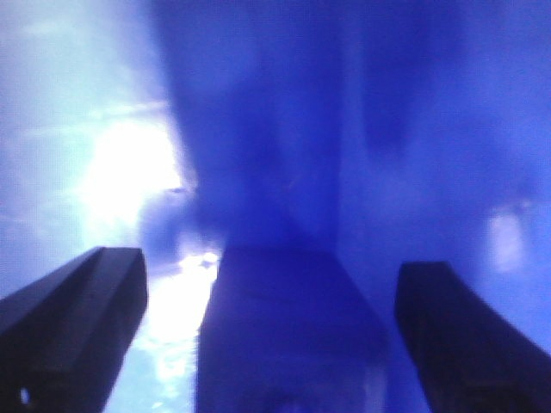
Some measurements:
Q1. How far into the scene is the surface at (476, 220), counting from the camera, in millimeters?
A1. 162 millimeters

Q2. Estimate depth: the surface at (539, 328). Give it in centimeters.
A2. 16.4 centimeters

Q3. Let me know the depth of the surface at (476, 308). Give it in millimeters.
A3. 89 millimeters

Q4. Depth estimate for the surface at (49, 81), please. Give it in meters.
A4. 0.157 meters

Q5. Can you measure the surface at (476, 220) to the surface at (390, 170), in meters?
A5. 0.038 meters

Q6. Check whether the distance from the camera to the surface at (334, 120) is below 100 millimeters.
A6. No

